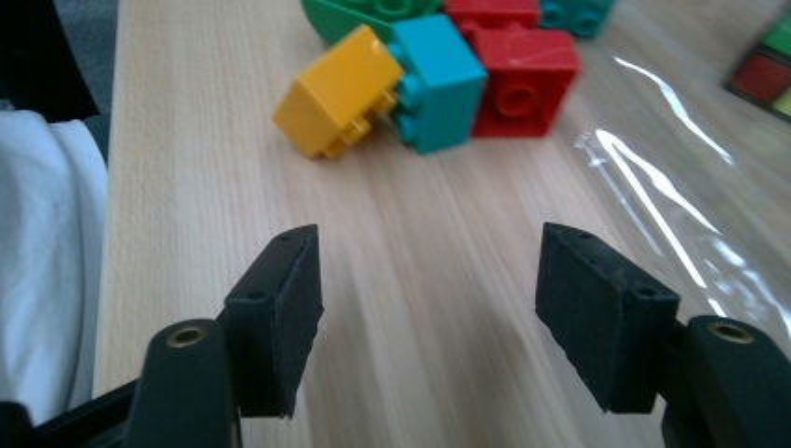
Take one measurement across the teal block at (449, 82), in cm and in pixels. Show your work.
Physical span ≈ 2.6 cm
Edge pixels: (398, 85), (484, 81)
Span in pixels = √((484 − 398)² + (85 − 81)²) = 86 px
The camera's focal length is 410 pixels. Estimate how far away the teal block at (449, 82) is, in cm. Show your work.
Depth = focal length × physical span / span in pixels = 410 × 2.6 / 86 = 12.4 cm
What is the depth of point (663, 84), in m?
0.17
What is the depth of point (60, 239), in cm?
16.0
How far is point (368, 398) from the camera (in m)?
0.11
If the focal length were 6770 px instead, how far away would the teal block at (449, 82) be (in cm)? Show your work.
Depth = focal length × physical span / span in pixels = 6770 × 2.6 / 86 = 204.7 cm
